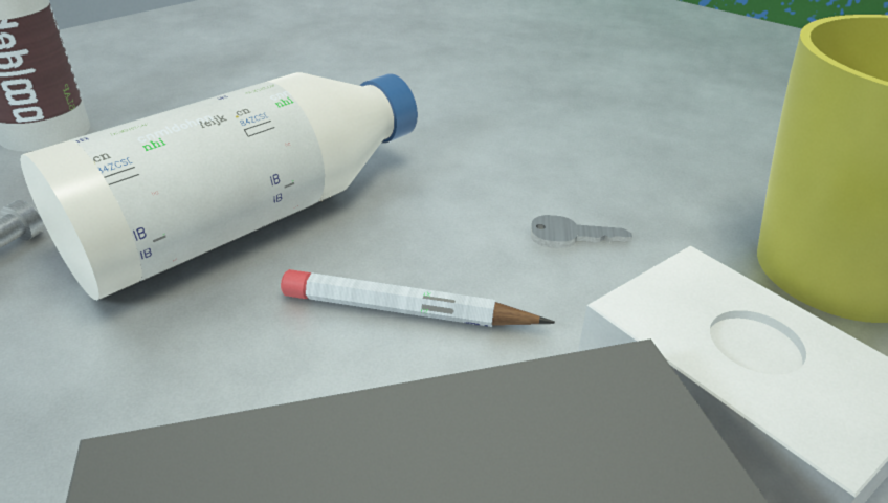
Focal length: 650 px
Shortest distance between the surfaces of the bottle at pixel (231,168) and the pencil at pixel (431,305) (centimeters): 3 cm
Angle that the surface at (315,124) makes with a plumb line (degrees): 39 degrees
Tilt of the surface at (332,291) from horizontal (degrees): 60 degrees
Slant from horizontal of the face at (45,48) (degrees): 90 degrees
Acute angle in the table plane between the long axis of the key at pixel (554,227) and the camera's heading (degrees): 84 degrees
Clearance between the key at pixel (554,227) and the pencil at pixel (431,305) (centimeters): 5 cm
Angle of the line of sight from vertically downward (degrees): 53 degrees
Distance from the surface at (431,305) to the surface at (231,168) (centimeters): 9 cm
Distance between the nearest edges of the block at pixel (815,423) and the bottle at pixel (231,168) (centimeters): 13 cm
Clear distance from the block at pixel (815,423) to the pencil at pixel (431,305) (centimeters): 2 cm
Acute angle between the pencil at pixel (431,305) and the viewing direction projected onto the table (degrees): 79 degrees
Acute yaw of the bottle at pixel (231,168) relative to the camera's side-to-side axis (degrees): 45 degrees
